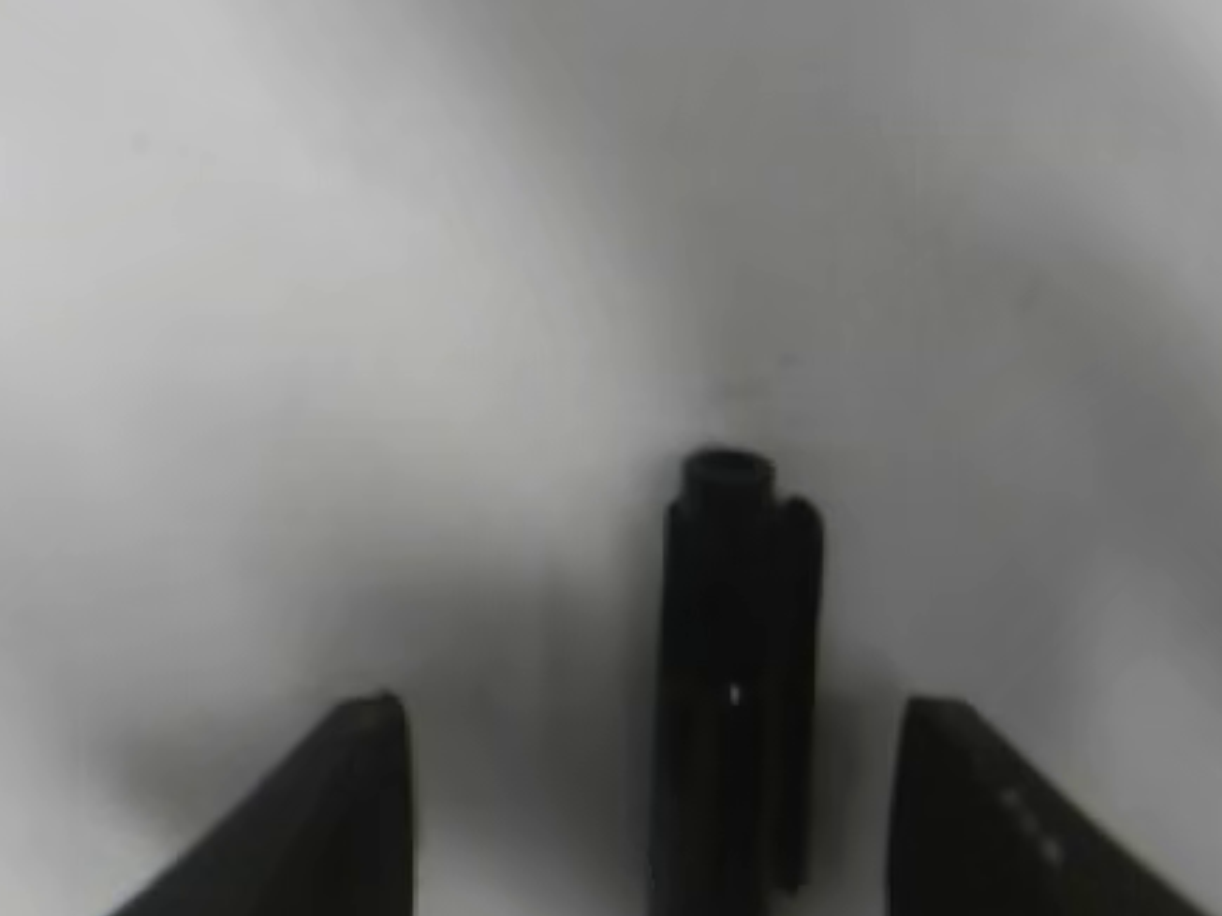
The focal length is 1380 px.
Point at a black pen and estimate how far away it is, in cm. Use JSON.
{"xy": [745, 549], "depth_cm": 11.7}
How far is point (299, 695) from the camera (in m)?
0.131
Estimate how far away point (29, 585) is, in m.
0.131
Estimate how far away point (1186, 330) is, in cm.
11.4
